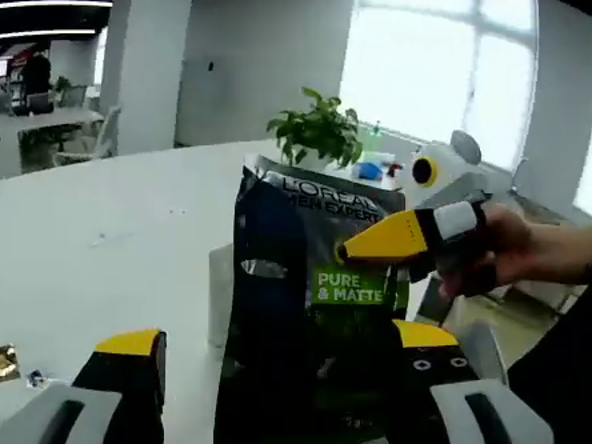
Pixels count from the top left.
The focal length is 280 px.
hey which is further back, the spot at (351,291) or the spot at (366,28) the spot at (366,28)
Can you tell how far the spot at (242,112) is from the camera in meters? 3.06 meters
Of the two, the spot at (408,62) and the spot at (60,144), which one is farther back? the spot at (60,144)
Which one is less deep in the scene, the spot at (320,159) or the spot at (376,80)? the spot at (320,159)
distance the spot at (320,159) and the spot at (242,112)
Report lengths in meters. 2.34 meters
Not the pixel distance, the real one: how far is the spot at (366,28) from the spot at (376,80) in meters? 0.53 meters
